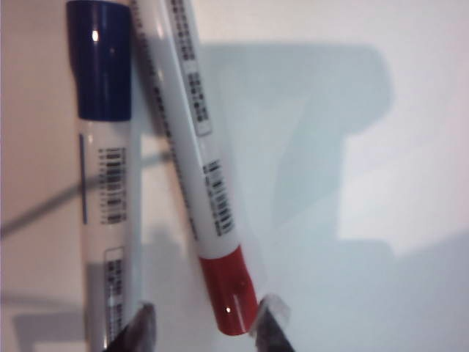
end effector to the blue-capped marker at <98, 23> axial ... 1.3 in
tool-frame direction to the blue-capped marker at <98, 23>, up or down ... Up
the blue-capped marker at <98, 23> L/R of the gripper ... Left
